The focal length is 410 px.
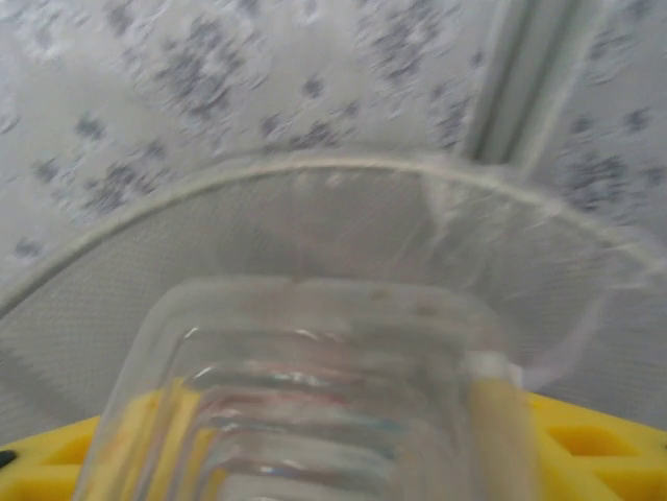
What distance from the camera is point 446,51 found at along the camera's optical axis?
0.246 metres

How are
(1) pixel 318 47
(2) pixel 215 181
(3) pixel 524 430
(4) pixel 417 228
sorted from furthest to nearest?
(1) pixel 318 47 > (4) pixel 417 228 > (2) pixel 215 181 > (3) pixel 524 430

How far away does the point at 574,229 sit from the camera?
6.09 inches

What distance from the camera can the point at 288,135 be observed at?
0.801 ft

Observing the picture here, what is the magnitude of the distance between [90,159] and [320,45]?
0.433 feet

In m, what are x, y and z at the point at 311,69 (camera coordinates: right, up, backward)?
(-0.013, 0.098, -0.220)

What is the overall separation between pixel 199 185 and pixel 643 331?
0.181 metres

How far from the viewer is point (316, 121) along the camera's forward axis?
0.245 meters

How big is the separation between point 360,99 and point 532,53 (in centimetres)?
10.8

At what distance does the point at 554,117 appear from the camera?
0.876ft

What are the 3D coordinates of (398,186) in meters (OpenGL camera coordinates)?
(0.028, 0.029, -0.180)

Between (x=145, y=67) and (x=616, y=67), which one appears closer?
(x=145, y=67)

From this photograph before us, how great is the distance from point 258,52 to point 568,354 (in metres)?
0.203

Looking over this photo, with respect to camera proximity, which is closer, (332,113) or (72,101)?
(72,101)

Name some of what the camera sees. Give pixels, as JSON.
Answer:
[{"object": "ribbed clear bottle", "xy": [314, 397]}]

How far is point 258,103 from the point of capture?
221 millimetres

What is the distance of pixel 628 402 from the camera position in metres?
0.159

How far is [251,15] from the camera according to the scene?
188 mm
